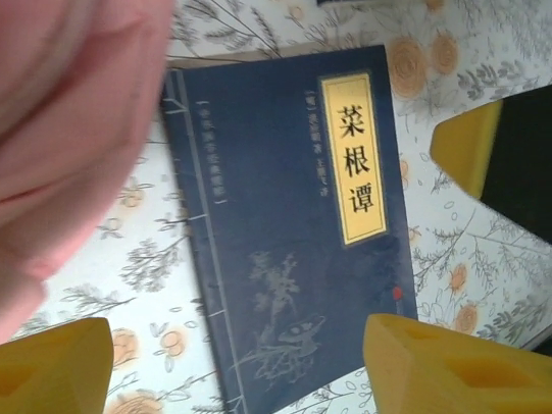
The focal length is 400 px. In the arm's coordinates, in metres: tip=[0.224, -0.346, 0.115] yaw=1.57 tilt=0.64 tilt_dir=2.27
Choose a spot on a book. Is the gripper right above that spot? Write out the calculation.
Book: at (294, 219)
Going straight down, the gripper lands at: (129, 254)
Offset right in the image ≈ 0.085 m
Offset up in the image ≈ 0.011 m
Image right, in the arm's axes = (cos(yaw), sin(yaw)) = (cos(1.57), sin(1.57)) = (0.001, 1.000)
Image up, in the arm's axes = (-sin(yaw), cos(yaw)) = (-1.000, 0.001)
Move = offset right · image right + offset up · image up = 0.085 · (0.001, 1.000) + 0.011 · (-1.000, 0.001) = (-0.011, 0.085) m
New position = tip + move = (0.224, -0.346) + (-0.011, 0.085) = (0.213, -0.261) m
Length of the move = √((-0.011)² + 0.085²) = 0.086 m
Lined up (within 0.02 m)? 0.086 ≥ 0.02, so no
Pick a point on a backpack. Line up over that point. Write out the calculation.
Backpack: at (14, 116)
Going straight down, the gripper lands at: (129, 254)
Offset right in the image ≈ -0.044 m
Offset up in the image ≈ 0.055 m
Image right, in the arm's axes = (cos(yaw), sin(yaw)) = (cos(1.57), sin(1.57)) = (0.001, 1.000)
Image up, in the arm's axes = (-sin(yaw), cos(yaw)) = (-1.000, 0.001)
Move = offset right · image right + offset up · image up = -0.044 · (0.001, 1.000) + 0.055 · (-1.000, 0.001) = (-0.055, -0.044) m
New position = tip + move = (0.224, -0.346) + (-0.055, -0.044) = (0.169, -0.390) m
Length of the move = √((-0.055)² + (-0.044)²) = 0.070 m
Already lined up (within 0.02 m)? 0.070 ≥ 0.02, so no
